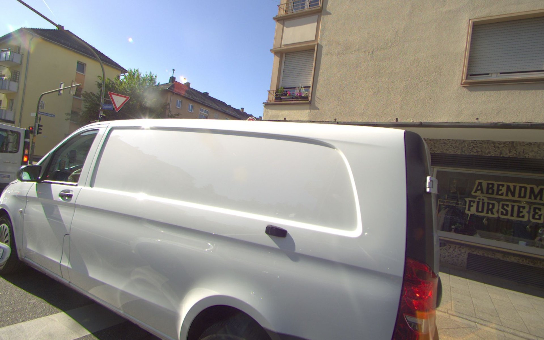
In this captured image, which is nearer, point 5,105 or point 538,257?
point 538,257

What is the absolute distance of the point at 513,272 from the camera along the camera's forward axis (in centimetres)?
581

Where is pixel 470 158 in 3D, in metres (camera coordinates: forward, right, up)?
(6.31, 4.45, 0.42)

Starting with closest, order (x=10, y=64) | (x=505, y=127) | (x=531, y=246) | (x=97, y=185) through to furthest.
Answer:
(x=97, y=185)
(x=505, y=127)
(x=531, y=246)
(x=10, y=64)

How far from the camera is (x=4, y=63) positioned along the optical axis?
28.0 meters

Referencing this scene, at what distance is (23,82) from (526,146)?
38392 millimetres

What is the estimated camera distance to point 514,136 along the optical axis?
5.53 metres

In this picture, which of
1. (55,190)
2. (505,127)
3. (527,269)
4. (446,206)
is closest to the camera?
(446,206)

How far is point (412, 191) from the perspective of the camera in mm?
1336

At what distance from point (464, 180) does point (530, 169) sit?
5348mm

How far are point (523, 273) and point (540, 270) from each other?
282 millimetres

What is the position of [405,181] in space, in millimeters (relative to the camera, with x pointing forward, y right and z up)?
(1168, 553, -16)

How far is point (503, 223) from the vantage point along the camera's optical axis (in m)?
9.24

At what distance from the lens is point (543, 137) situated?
5377mm

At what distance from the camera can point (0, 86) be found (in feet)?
90.4

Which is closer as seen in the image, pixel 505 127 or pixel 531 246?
pixel 505 127

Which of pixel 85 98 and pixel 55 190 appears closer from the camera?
pixel 55 190

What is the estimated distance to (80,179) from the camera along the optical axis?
2.47 metres

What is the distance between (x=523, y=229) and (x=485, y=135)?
2387 mm

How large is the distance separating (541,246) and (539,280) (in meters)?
1.13

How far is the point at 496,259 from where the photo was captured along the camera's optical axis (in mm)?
5881

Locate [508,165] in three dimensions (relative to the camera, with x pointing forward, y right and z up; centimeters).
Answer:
(597, 503, 26)

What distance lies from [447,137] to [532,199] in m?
1.95
